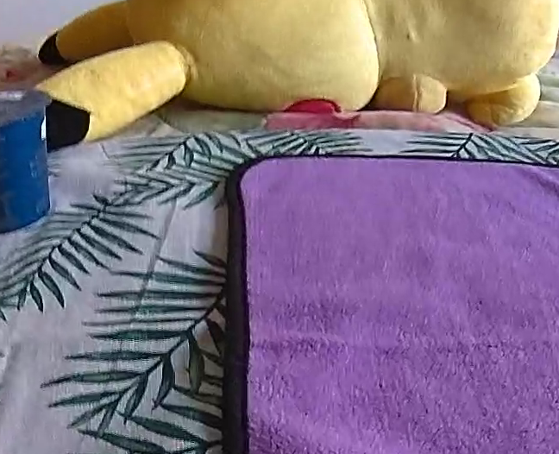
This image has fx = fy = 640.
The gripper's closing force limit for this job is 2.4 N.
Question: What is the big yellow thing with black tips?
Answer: It is a plush toy.

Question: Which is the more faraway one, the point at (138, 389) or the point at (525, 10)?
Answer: The point at (525, 10) is further away.

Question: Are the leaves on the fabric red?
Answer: No, they're green.

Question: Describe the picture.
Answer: A purple cloth with a dark border lies on a white leaf-print fabric, with a yellow plush toy behind it and a blue container at the left edge.

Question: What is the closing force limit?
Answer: The closing force limit is 2.4 N.

